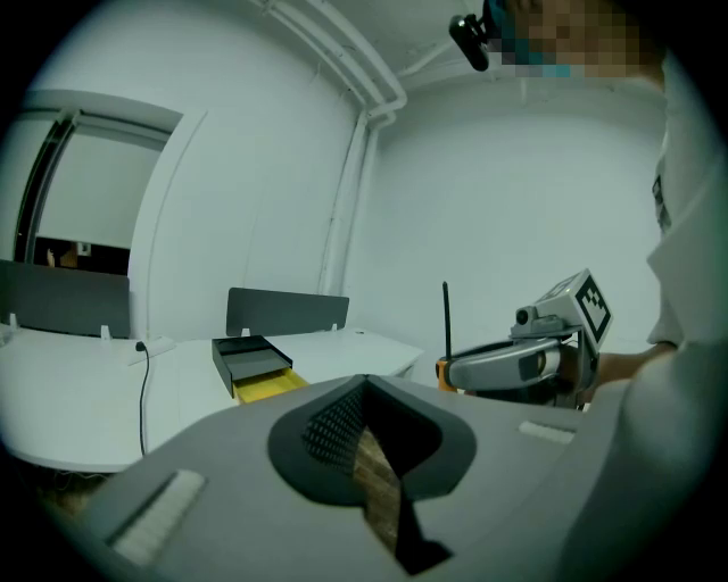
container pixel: x=253, y=367
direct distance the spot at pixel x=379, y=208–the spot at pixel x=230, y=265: 122.1 centimetres.
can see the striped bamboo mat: 0.
